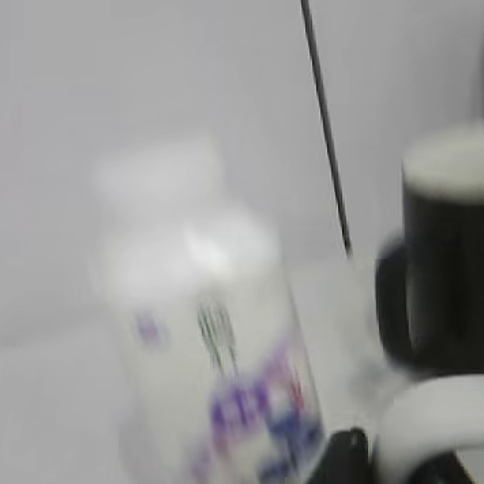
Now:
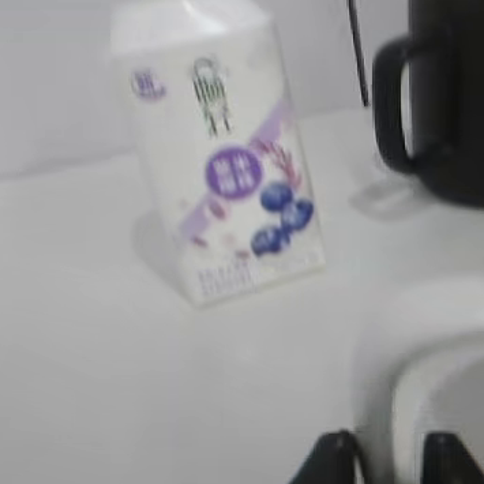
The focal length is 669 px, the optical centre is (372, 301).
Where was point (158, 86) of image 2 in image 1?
[160, 327]
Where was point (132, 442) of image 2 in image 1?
out of view
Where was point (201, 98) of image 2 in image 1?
[204, 331]
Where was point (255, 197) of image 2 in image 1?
[260, 421]
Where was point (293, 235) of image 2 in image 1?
[300, 452]
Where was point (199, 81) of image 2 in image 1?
[203, 313]
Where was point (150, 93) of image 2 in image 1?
[151, 335]
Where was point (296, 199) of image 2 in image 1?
[303, 416]
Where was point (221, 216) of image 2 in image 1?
[225, 450]
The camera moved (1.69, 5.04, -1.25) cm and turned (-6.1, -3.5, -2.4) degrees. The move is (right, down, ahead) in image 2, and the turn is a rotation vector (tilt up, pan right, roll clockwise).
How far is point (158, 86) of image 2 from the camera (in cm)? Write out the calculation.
Match in image 1: (160, 327)
Lens distortion: small
With the camera's turn undone = (160, 327) rotated by (6.1, 3.5, 2.4) degrees = (204, 248)
Shift in y = 248 - 86 = 162 px
Pixels from centre = 248 - 301 = -53 px
Depth = (focal length * move down - pixels from centre * move ahead) / shift = (669 * 5.04 - (-53) * (-1.25)) / 162 = (3371.76 - 66.25) / 162 = 3305.51 / 162 = 20.4 cm
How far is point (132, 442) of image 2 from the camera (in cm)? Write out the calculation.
Match in image 1: out of view, so can't triangulate
Depth by eye ≈ 19.0 cm
